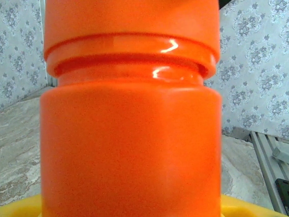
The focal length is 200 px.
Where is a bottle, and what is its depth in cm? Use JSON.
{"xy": [129, 152], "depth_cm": 4.6}
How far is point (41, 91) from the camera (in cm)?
70.0
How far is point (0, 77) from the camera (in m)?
0.563
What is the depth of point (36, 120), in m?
0.543
